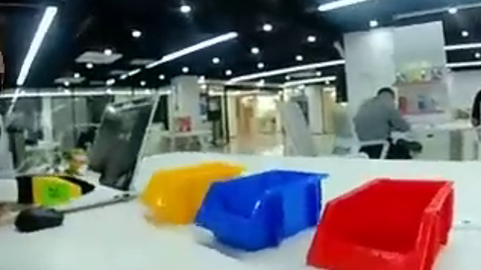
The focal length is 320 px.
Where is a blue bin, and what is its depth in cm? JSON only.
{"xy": [276, 194], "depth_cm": 39.5}
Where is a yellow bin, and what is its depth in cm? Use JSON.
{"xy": [175, 191], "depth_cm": 50.2}
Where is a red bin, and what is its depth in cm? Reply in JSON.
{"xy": [384, 232], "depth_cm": 38.3}
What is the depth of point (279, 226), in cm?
39.9
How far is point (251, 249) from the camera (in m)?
0.388
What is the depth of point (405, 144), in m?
2.943
